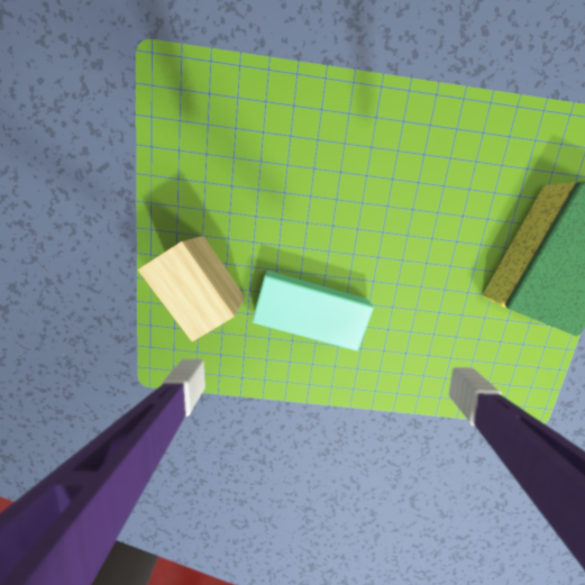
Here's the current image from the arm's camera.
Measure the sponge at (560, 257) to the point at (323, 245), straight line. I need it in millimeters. approximately 152 millimeters
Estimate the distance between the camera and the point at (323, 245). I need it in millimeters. approximately 218 millimeters
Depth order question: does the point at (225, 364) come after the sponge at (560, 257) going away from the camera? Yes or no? yes
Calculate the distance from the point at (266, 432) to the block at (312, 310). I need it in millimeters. approximately 124 millimeters
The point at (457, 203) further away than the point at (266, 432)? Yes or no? no
